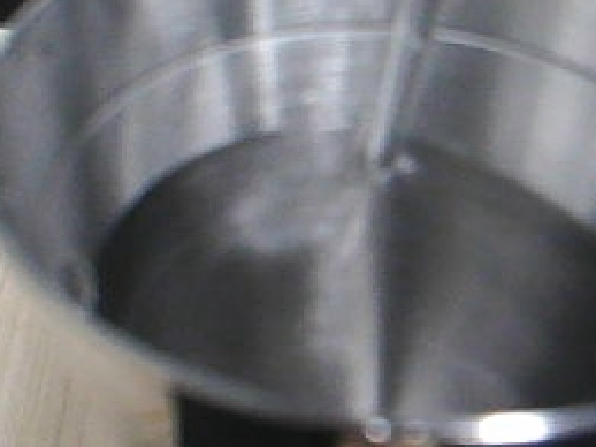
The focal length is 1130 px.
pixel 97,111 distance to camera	7.7cm
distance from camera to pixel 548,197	9.1cm
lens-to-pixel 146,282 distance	8.6cm
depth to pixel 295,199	9.1cm
